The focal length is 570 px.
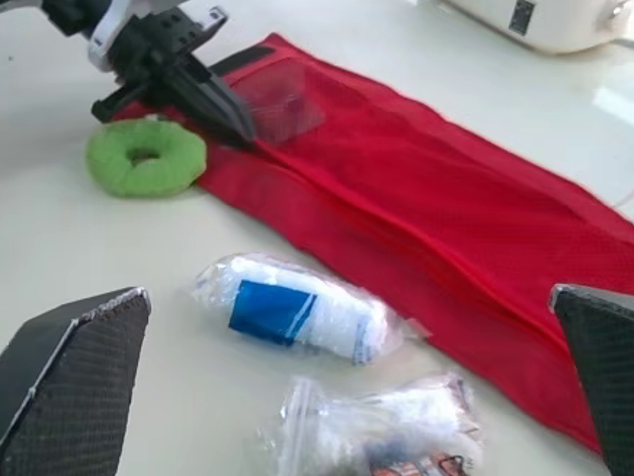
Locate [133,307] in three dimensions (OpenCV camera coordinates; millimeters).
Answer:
(-31, 12, 95)

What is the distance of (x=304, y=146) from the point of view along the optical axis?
420mm

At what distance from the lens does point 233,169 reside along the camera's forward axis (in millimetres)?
389

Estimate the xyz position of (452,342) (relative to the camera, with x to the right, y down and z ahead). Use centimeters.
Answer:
(7.1, 5.5, 29.7)

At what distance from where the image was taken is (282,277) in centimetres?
29.7

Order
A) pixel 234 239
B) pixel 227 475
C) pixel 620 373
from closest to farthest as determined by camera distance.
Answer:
1. pixel 620 373
2. pixel 227 475
3. pixel 234 239

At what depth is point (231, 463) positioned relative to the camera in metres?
0.240

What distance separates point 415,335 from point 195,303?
0.119 meters

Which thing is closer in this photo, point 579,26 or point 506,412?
point 506,412

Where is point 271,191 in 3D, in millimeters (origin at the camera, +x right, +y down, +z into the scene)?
(-30, -30, 372)

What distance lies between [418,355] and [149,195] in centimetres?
19.9

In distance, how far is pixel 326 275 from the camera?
33.4cm

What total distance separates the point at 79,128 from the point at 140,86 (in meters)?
0.058

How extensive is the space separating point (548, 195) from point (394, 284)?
0.492 feet

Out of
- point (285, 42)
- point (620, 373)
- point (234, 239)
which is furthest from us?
point (285, 42)

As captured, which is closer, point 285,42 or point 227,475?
point 227,475

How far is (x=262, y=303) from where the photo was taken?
11.41 inches

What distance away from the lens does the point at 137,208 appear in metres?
0.360

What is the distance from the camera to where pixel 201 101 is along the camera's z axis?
1.344 ft

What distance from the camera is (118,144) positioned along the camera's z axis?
0.388 meters

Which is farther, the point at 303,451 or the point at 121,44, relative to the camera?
the point at 121,44

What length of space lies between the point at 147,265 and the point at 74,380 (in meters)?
0.265
